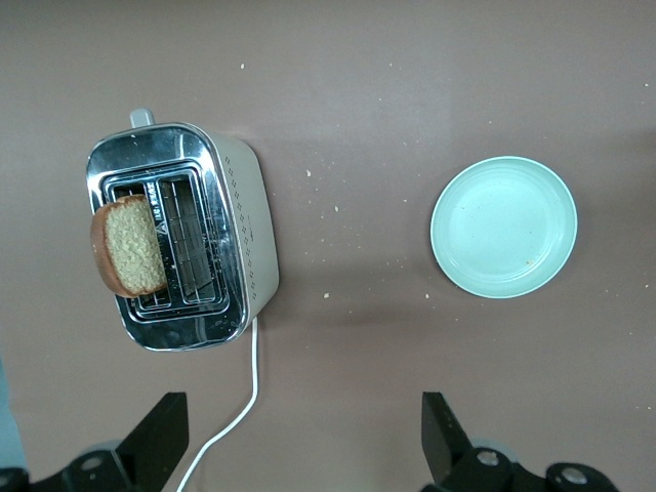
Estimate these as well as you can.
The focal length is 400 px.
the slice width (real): 7.2 cm
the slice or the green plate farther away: The green plate
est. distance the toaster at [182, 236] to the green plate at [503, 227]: 42.9 cm
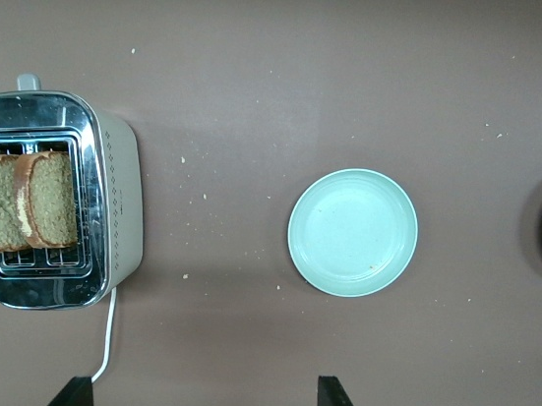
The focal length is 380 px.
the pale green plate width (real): 20.1 cm
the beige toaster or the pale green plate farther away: The pale green plate
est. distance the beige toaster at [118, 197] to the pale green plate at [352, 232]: 35.6 cm
